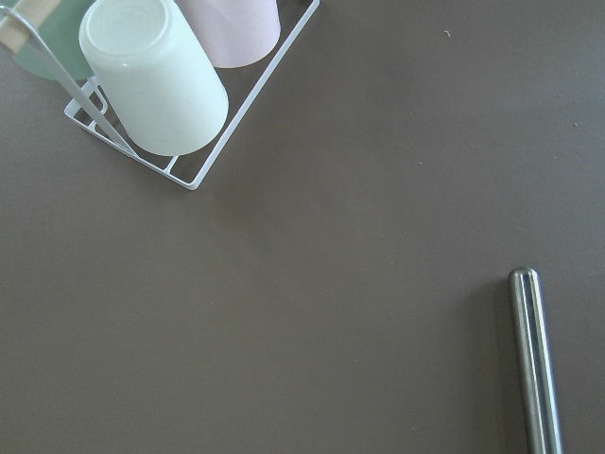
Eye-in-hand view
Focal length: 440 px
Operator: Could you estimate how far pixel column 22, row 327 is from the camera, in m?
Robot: 0.359
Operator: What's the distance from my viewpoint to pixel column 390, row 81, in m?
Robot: 0.419
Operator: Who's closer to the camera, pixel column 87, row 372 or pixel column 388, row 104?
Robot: pixel column 87, row 372
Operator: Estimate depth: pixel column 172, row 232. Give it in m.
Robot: 0.380
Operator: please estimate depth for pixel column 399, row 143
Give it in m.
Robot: 0.406
